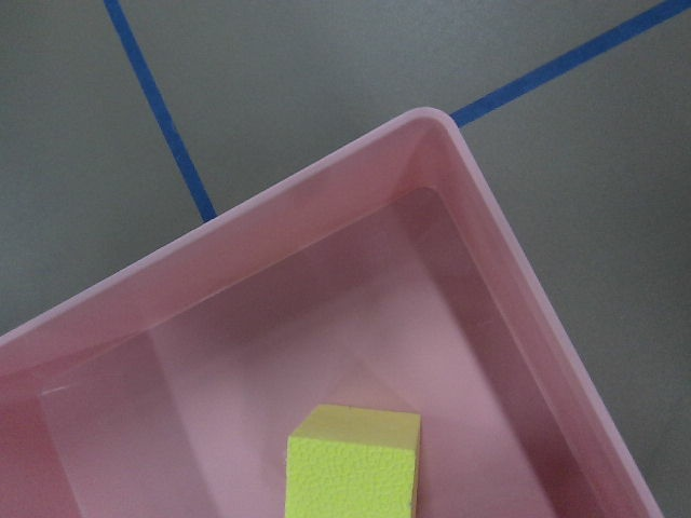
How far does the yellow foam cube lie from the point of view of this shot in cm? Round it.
Roughly 24 cm.

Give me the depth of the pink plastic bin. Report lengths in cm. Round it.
Roughly 30 cm.

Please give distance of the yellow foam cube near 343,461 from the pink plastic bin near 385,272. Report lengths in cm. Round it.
Roughly 11 cm.

